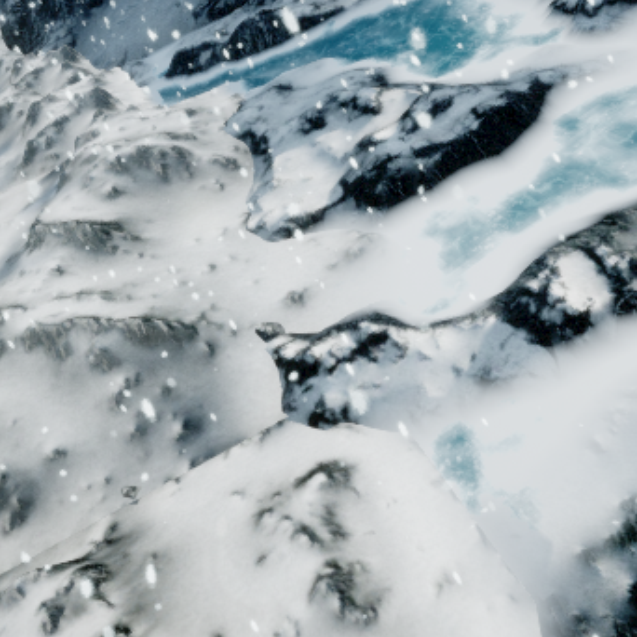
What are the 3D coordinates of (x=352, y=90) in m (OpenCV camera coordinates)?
(0.49, -3.30, 8.45)

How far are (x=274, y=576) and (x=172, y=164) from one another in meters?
6.42

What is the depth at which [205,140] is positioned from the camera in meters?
9.33

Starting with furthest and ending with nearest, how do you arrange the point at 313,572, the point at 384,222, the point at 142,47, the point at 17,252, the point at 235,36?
1. the point at 142,47
2. the point at 235,36
3. the point at 17,252
4. the point at 384,222
5. the point at 313,572

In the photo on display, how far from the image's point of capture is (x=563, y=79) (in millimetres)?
6982

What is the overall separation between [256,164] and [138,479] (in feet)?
16.5

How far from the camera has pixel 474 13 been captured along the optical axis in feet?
30.3

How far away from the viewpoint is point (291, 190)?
781cm

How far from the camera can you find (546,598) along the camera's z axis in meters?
3.97

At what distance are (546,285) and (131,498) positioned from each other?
4069 mm

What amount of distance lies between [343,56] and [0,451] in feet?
27.1

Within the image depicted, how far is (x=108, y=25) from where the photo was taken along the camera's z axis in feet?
52.6

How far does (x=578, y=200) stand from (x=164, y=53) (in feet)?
38.0

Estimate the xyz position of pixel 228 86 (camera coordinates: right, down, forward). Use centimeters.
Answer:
(-175, -449, 1124)

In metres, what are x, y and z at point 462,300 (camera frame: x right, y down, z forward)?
(1.42, -0.19, 5.94)

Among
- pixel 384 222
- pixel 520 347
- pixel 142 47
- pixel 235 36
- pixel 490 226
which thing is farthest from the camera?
pixel 142 47

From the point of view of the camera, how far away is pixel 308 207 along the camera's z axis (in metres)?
7.39

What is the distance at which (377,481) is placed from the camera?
4805mm

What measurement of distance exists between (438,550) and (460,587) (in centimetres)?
29

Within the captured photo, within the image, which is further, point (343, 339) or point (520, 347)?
point (343, 339)

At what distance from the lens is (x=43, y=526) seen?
17.8 ft

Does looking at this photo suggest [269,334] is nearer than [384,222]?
Yes

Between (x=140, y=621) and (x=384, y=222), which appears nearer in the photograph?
(x=140, y=621)
